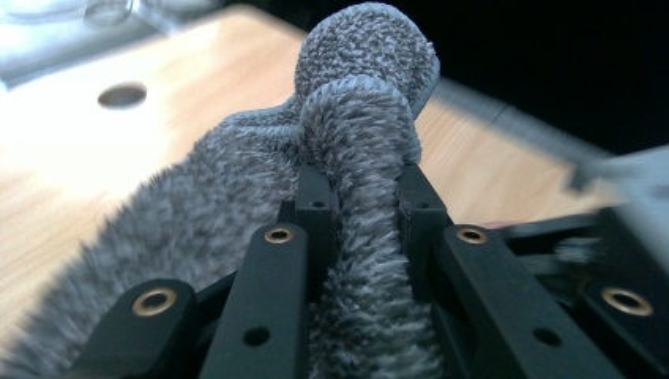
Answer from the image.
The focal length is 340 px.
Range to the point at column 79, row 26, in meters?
Somewhere near 1.615 m.
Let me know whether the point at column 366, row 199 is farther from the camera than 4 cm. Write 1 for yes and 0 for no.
1
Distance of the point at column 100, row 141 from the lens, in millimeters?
It's roughly 332 mm from the lens.
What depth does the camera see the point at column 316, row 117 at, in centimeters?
Maybe 11.0 cm.
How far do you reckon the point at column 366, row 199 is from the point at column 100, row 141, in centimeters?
My estimate is 34.0 cm.
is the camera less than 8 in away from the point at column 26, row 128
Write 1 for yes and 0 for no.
0
